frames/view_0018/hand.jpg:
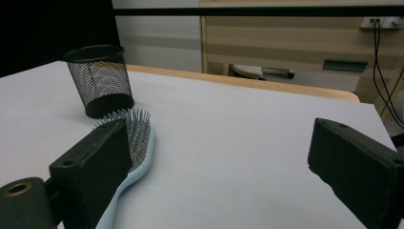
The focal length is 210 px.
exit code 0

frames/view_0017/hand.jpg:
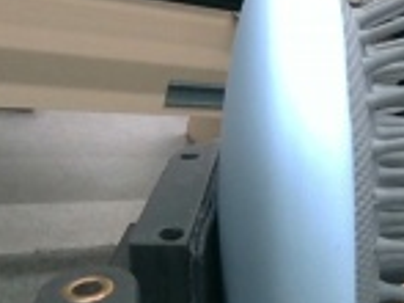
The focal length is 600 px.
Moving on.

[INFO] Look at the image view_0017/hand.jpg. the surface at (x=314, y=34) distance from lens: 81 mm
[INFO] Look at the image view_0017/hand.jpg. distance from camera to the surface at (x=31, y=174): 1747 mm
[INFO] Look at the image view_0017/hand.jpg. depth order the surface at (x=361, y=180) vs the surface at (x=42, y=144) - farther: the surface at (x=42, y=144)
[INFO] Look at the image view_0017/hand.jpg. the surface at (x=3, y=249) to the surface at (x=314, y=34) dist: 1454 mm
